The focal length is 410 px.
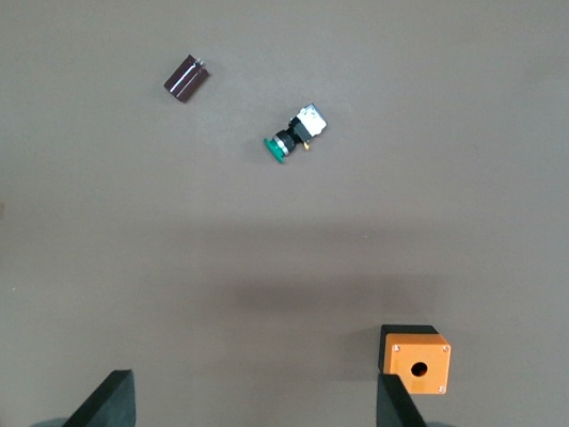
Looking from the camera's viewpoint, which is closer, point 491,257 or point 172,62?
point 172,62

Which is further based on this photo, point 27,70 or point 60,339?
point 60,339

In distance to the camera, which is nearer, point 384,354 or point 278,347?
point 384,354

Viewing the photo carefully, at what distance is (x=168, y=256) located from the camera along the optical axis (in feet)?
1.877

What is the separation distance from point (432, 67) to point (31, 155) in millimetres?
539

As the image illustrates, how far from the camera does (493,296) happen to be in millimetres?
578

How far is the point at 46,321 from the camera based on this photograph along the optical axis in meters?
0.588

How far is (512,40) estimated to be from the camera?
20.76 inches

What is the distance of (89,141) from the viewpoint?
54.9 centimetres

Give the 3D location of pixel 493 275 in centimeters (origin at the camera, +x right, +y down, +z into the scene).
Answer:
(29.5, 8.8, 57.4)

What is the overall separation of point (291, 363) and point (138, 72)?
0.451 m

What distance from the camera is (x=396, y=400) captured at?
0.124m

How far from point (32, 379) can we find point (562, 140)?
821 millimetres

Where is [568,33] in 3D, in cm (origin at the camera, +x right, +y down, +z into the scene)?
(35.9, -22.7, 52.6)

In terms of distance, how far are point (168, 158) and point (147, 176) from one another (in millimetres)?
37

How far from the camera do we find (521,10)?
0.522m

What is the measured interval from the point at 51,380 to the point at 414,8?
2.367 ft

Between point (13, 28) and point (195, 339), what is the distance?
47.2cm

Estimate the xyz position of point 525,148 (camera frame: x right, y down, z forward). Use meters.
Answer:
(0.321, -0.086, 0.548)

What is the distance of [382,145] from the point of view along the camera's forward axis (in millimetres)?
548

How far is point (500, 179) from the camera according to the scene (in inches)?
21.80
